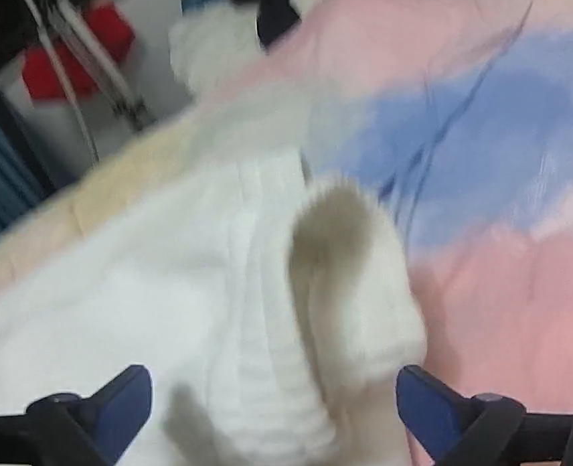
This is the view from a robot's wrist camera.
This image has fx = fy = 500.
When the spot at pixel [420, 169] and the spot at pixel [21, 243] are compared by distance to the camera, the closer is the spot at pixel [420, 169].
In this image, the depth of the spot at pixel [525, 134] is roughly 33 cm.
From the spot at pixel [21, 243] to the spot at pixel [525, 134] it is 68 cm.
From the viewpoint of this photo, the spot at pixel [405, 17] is 50 cm away.
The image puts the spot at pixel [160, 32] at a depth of 159 cm.
